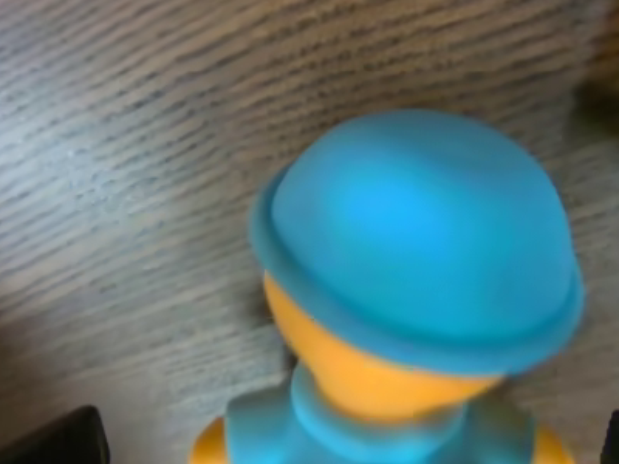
- the spot at pixel <68, 259> camera depth: 13 cm
- measured depth of the spot at pixel <457, 440>: 9 cm
- measured depth of the spot at pixel <67, 87>: 11 cm
- camera-to-spot at pixel <488, 45> distance: 10 cm
- camera range to the spot at pixel <308, 174>: 7 cm
- range to the spot at pixel <577, 48>: 9 cm
- sensor-to-spot at pixel <443, 184> distance: 7 cm
- line length the spot at pixel <457, 440> to the spot at pixel <443, 184>: 5 cm
